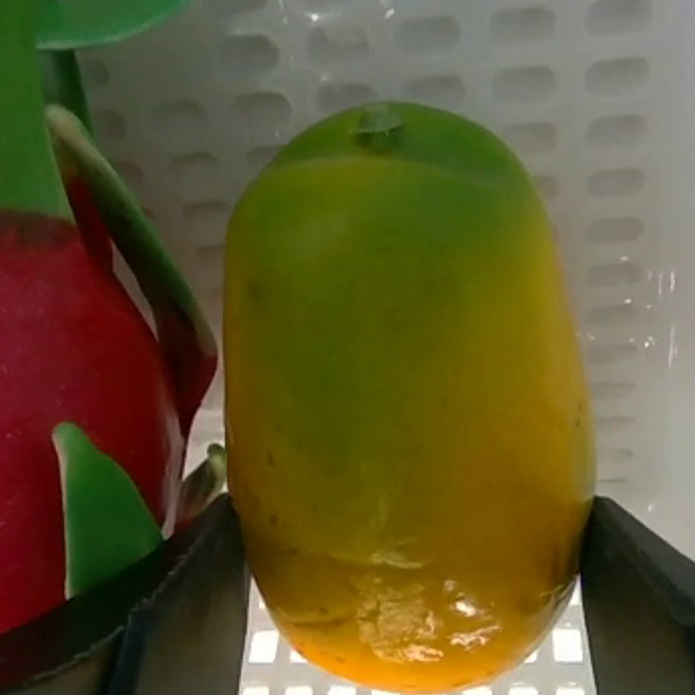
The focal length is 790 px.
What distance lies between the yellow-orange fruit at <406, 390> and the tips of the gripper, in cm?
It measures 4.6 centimeters.

